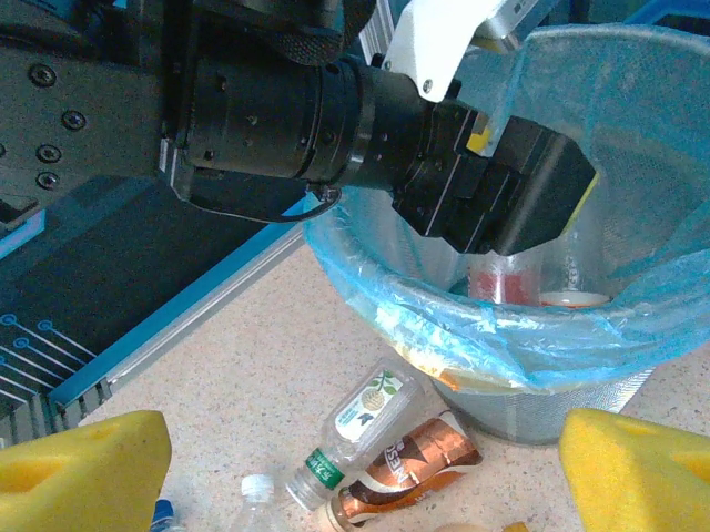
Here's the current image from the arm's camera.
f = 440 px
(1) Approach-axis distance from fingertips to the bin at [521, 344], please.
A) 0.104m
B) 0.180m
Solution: A
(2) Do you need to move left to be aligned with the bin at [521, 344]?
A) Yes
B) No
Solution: B
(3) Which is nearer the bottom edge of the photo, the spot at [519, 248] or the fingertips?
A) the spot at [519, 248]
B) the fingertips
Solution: B
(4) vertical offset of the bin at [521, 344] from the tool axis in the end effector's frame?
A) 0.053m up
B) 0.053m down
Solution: B
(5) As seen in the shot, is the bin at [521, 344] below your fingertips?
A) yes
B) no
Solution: B
